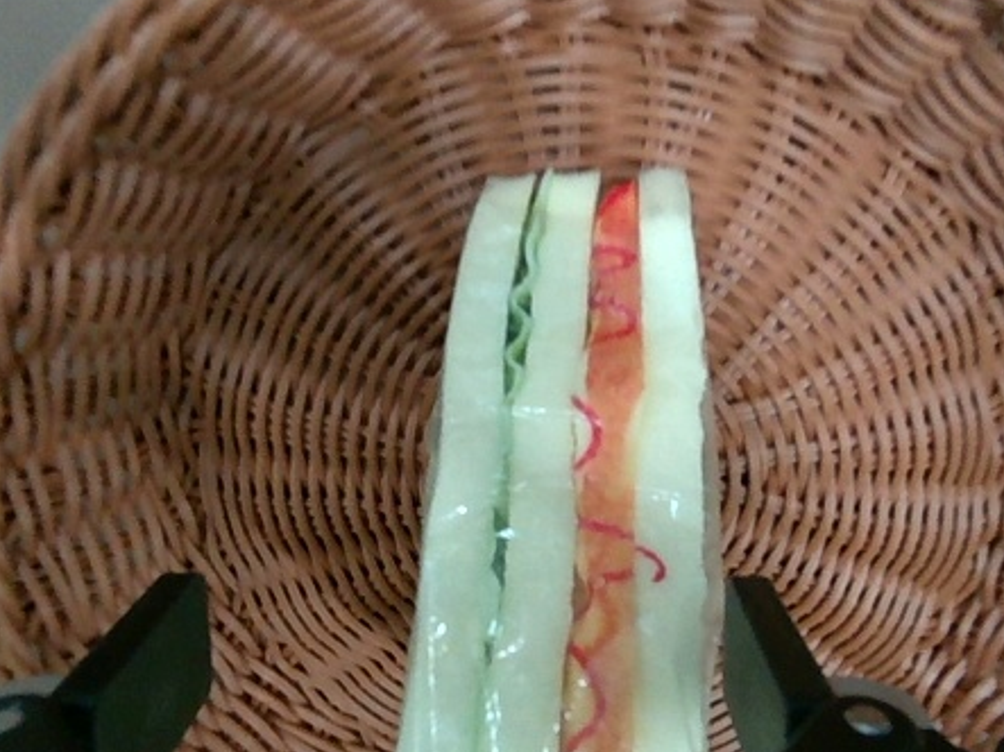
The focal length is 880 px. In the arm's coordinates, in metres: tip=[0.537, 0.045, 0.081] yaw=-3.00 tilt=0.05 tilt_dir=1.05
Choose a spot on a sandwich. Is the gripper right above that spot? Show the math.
Sandwich: pixel (567, 503)
Where the gripper would land: (473, 589)
Error right in the picture ≈ 0.018 m
Error up in the picture ≈ 0.019 m
Picture right, in the arm's axes = (cos(yaw), sin(yaw)) = (cos(-3.00), sin(-3.00)) = (-0.990, -0.141)
Picture up, in the arm's axes = (-sin(yaw), cos(yaw)) = (0.141, -0.990)
Move = error right × picture right + error up × picture up = 0.018 × (-0.990, -0.141) + 0.019 × (0.141, -0.990) = (-0.015, -0.021) m
Target = tip + move = (0.537, 0.045) + (-0.015, -0.021) = (0.522, 0.024) m
Distance to move = √((-0.015)² + (-0.021)²) = 0.026 m
Lined up (within 0.02 m)? 0.026 ≥ 0.02, so no
